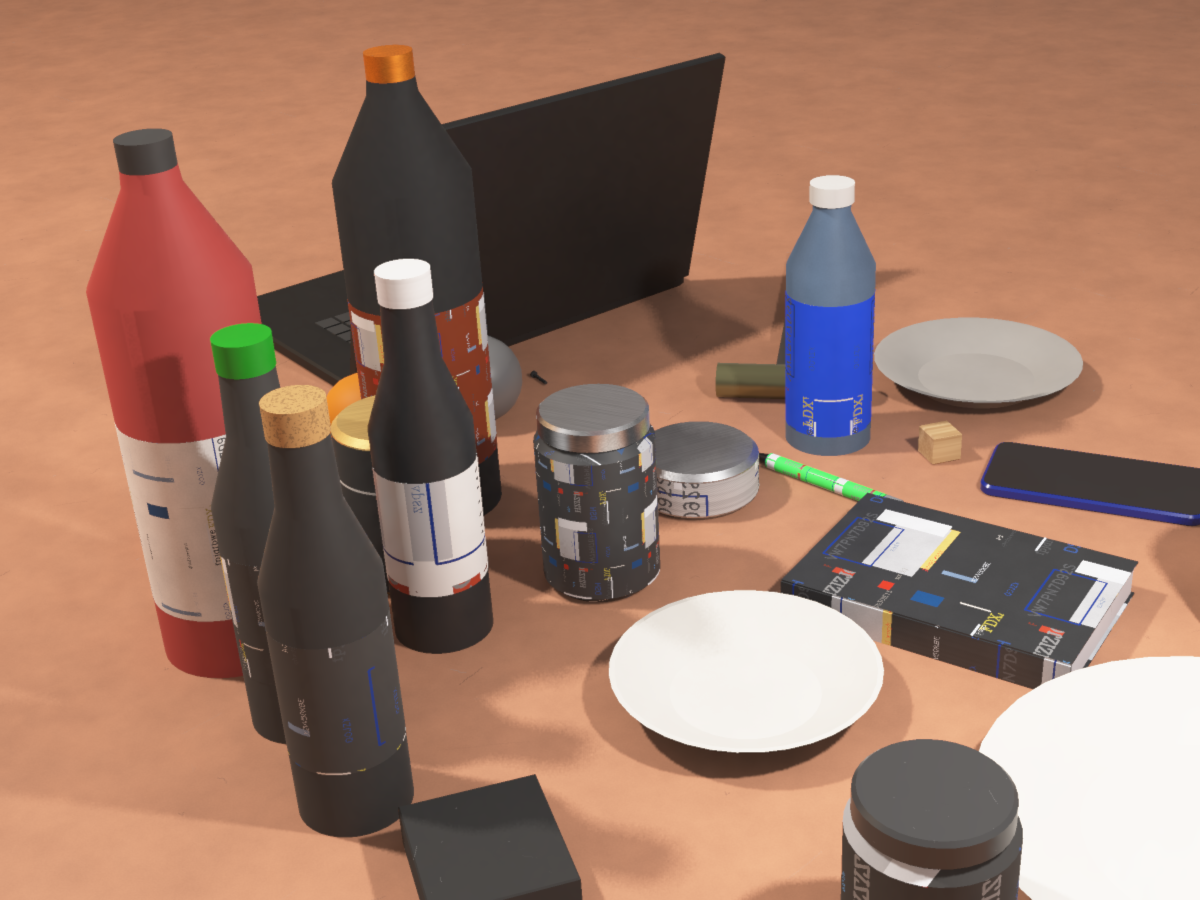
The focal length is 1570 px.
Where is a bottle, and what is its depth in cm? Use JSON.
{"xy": [329, 632], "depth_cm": 73.2}
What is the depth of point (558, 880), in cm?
72.0
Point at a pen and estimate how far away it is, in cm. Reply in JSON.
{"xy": [817, 477], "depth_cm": 107.4}
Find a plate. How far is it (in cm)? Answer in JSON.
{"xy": [746, 671], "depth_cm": 88.9}
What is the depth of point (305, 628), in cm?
73.1
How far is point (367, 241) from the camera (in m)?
0.965
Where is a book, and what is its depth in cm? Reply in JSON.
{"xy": [966, 590], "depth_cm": 91.6}
